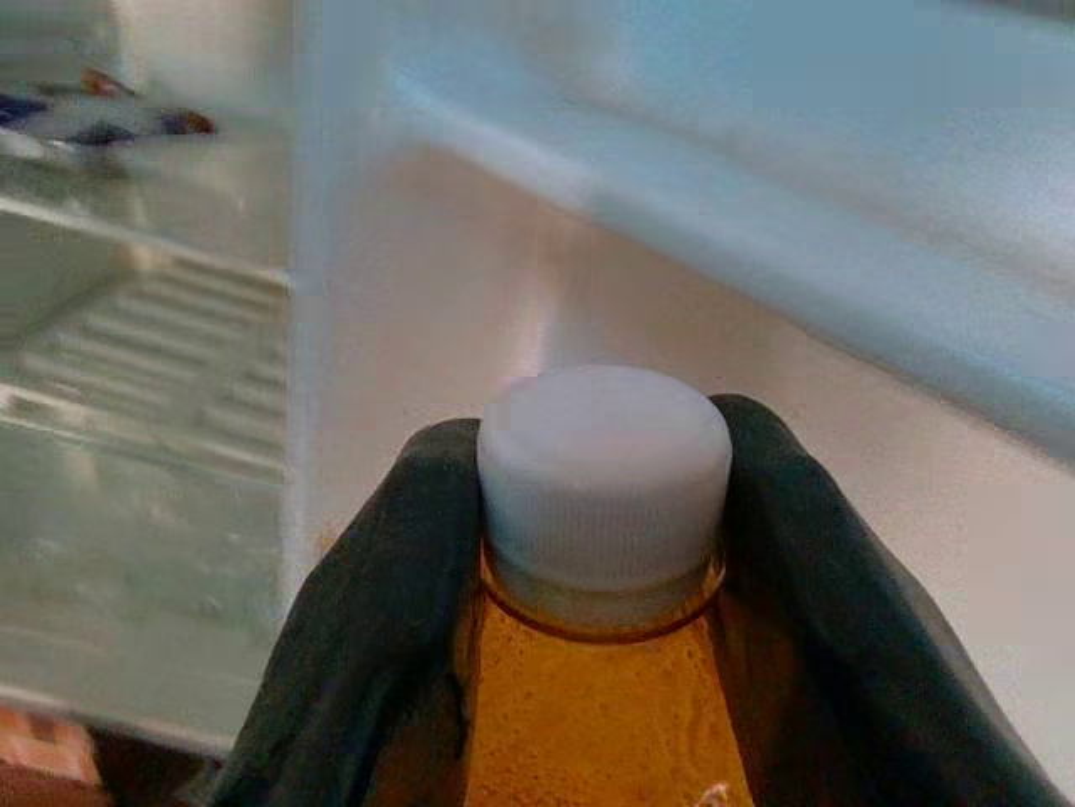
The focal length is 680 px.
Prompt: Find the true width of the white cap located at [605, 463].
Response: 2.6cm

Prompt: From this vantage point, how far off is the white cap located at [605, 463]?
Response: 6.8cm

